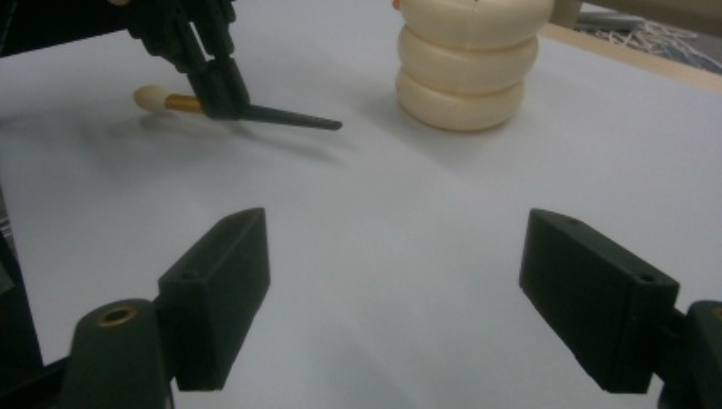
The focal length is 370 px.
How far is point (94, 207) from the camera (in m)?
0.240
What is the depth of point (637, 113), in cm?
30.6
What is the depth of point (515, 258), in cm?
21.0
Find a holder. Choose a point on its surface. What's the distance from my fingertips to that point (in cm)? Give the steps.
Where the fingertips would meet: at (389, 226), depth ≈ 11.2 cm
Holder: at (467, 69), depth ≈ 24.7 cm
Ahead = object depth - fingertip depth = 24.7 - 11.2 = 13.5 cm
Right of the fingertips ≈ 6.3 cm
Down from the fingertips ≈ -9.7 cm
Straight-line distance = sqrt(ahead^2 + right^2 + down^2) = sqrt(13.5^2 + 6.3^2 + (-9.7)^2) = 17.8 cm
